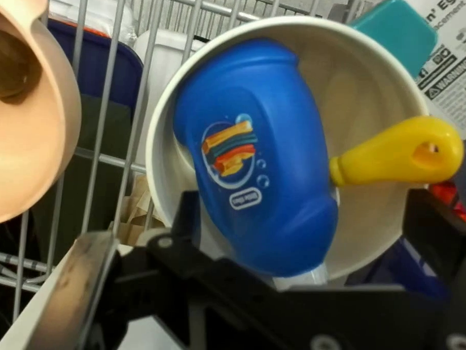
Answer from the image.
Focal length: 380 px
Q: Turning the image 90 degrees clockwise, in which half would the yellow handle near (396, 154) land, top or bottom?
A: bottom
Q: In the camera image, which way should you not move to go from the yellow handle near (396, 154) toward the bottle near (268, 148), right or left?
A: right
